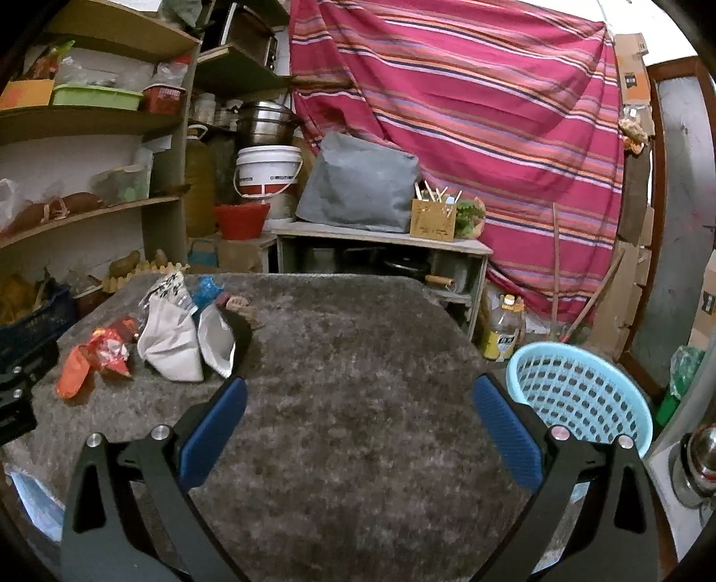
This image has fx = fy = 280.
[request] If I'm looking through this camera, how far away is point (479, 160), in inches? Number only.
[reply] 42.1
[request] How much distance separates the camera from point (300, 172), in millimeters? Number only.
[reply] 1138
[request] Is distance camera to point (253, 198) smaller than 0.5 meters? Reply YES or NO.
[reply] NO
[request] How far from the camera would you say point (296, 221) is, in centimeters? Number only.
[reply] 117.6
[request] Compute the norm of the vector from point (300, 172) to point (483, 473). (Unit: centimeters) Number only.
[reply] 124.3
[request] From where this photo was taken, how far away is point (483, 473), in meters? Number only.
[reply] 0.175
